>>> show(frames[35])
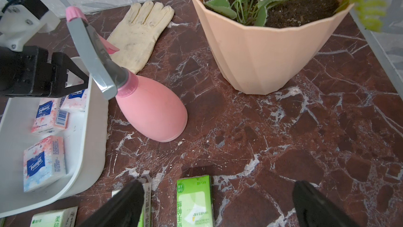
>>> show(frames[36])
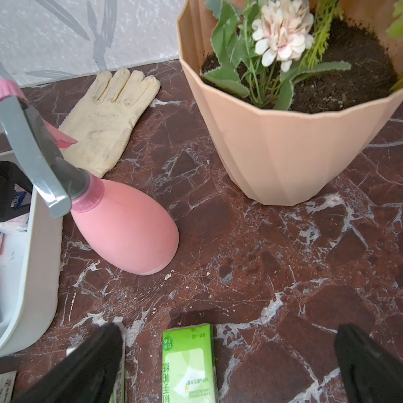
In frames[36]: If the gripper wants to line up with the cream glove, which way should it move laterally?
left

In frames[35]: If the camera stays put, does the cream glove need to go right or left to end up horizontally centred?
right

